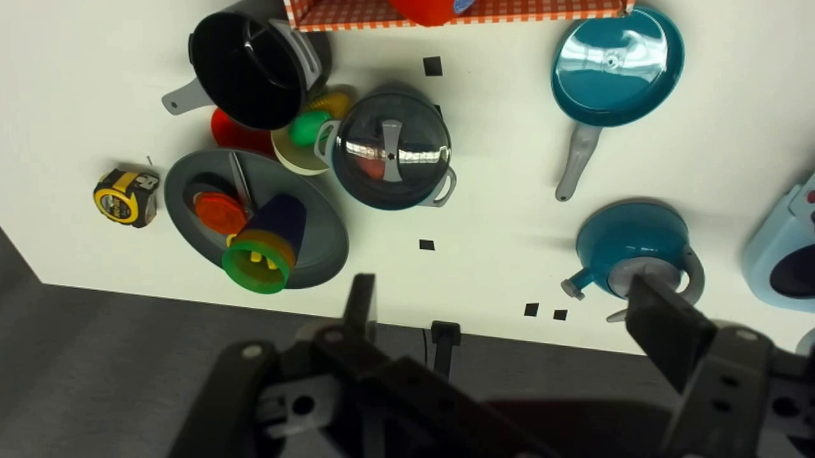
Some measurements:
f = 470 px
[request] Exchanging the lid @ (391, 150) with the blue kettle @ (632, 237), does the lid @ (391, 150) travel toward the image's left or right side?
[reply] right
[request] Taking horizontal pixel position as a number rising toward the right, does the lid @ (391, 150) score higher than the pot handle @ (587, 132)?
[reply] no
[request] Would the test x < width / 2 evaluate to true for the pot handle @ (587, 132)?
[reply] no
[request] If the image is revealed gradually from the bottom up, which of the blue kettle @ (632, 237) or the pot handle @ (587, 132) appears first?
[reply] the blue kettle
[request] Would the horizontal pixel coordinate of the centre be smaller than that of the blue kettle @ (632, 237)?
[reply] yes
